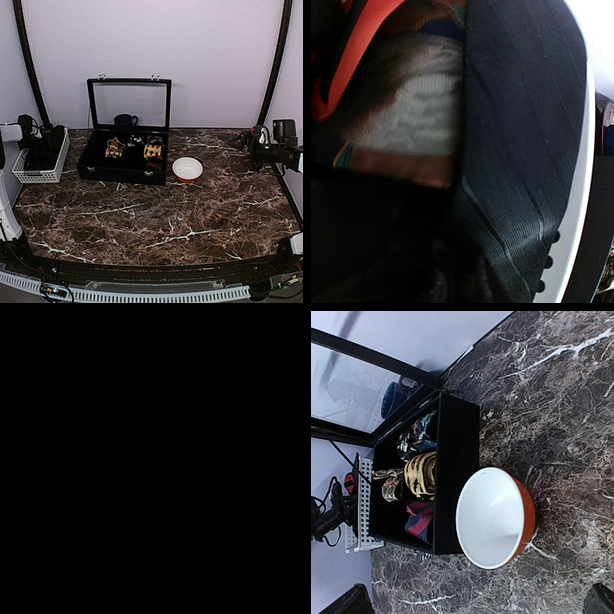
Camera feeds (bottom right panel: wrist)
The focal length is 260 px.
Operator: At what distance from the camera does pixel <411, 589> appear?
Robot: 53.4 cm
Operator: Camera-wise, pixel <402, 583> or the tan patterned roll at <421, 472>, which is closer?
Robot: The tan patterned roll at <421, 472>
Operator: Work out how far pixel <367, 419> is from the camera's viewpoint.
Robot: 56.2 cm
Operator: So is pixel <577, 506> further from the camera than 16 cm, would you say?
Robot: Yes
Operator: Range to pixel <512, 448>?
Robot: 34.8 cm
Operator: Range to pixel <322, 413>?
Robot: 51.9 cm
